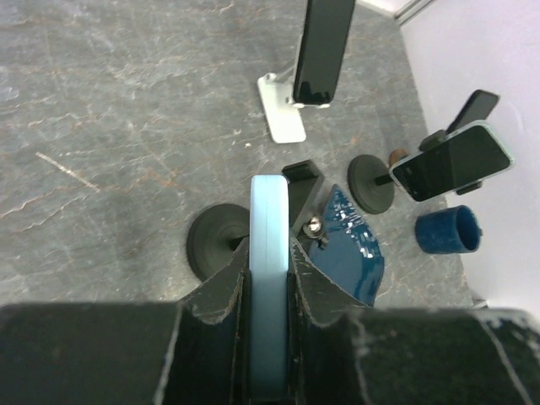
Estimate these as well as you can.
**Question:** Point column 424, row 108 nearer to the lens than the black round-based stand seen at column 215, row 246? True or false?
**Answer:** false

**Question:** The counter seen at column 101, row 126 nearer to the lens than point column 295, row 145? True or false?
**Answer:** true

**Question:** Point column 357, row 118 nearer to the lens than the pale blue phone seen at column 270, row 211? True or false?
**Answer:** false

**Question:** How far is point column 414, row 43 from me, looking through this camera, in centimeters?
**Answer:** 83 cm

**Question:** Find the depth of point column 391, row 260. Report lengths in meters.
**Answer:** 0.60 m

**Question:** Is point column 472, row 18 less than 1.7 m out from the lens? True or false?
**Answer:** true

